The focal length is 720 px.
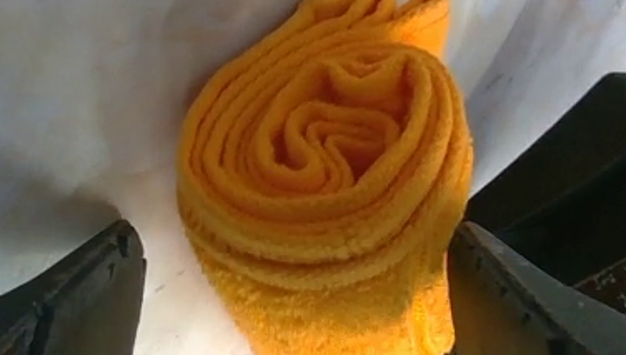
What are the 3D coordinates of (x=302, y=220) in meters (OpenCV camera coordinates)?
(-0.002, 0.008, 0.132)

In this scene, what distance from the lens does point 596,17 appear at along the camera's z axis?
283 millimetres

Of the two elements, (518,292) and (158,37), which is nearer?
(518,292)

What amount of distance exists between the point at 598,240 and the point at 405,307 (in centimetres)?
8.4

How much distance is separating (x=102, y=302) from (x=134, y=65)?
0.042 metres

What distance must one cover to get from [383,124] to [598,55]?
20.6 centimetres

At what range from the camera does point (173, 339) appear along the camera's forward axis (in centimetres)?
18.8

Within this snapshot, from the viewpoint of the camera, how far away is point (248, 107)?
5.48 inches

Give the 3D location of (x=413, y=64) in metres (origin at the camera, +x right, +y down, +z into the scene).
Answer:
(0.020, -0.022, 0.140)

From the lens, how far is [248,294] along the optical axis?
13.6 centimetres

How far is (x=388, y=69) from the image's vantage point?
0.460 ft

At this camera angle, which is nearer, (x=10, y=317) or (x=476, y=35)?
(x=10, y=317)

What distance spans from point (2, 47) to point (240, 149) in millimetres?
48

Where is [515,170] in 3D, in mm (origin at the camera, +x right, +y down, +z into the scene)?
(59, -2, 211)

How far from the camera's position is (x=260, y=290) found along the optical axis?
0.135 meters

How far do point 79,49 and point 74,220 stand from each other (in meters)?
0.037

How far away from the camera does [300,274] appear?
0.431 feet

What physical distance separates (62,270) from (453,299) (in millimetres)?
75

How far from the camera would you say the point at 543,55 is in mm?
264

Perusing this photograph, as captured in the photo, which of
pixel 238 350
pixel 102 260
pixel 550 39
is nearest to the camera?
pixel 102 260

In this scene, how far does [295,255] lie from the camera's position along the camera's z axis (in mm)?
130

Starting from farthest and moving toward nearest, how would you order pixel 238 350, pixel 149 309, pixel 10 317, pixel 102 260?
pixel 238 350 → pixel 149 309 → pixel 102 260 → pixel 10 317

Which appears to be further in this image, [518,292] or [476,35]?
[476,35]
